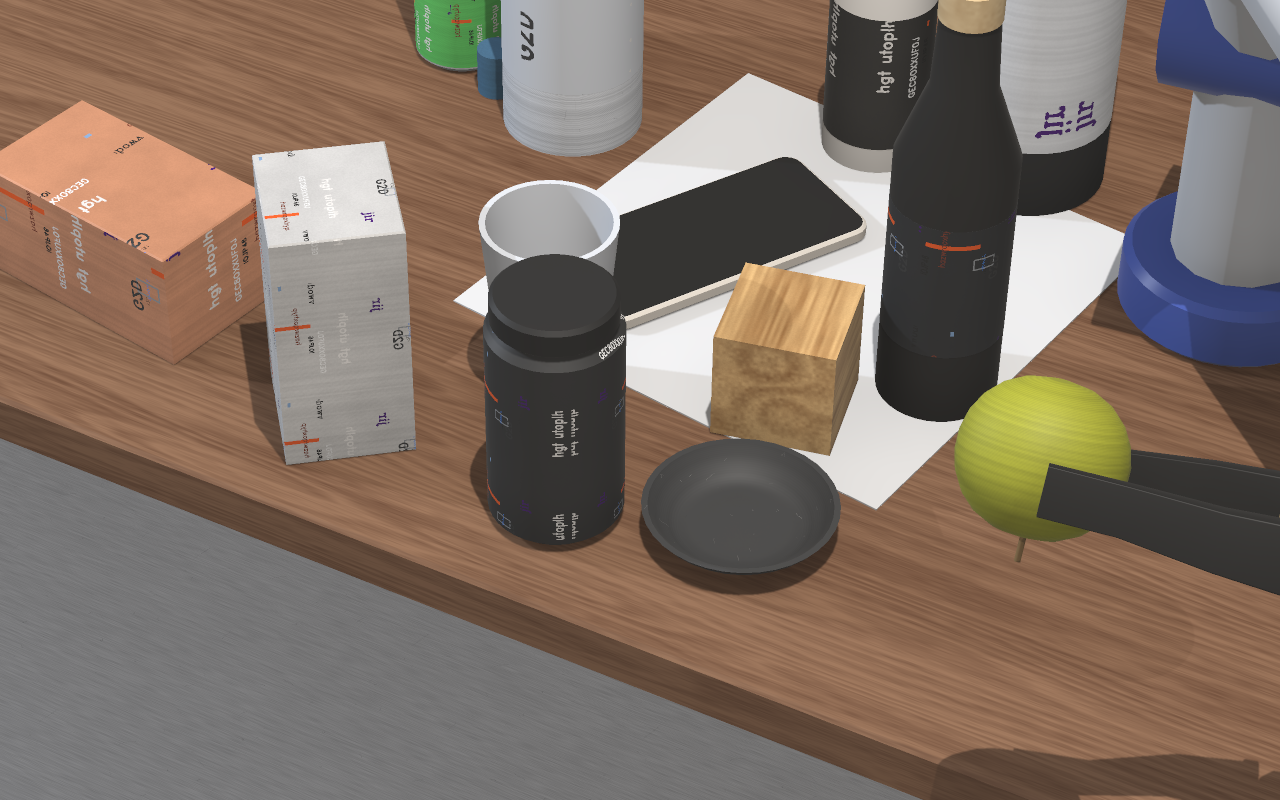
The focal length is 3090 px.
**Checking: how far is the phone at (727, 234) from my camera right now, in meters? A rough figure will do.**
about 1.6 m

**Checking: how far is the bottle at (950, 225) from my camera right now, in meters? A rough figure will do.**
about 1.4 m

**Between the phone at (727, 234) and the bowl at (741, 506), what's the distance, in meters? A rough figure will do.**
about 0.2 m

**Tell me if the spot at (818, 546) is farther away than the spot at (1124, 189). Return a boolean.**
false

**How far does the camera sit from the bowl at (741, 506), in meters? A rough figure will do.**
about 1.4 m

